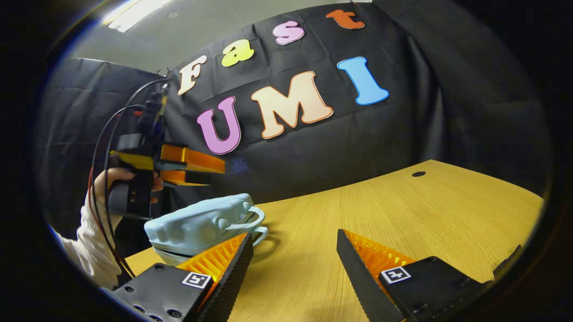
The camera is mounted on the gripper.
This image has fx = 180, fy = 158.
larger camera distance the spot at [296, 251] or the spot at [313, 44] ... spot at [313, 44]
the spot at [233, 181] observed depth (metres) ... 0.962
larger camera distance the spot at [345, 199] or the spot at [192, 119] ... spot at [192, 119]
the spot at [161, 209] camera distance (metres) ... 0.936
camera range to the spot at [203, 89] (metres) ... 1.001
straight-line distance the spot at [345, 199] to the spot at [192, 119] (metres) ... 1.089
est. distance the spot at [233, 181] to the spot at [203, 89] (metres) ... 0.744
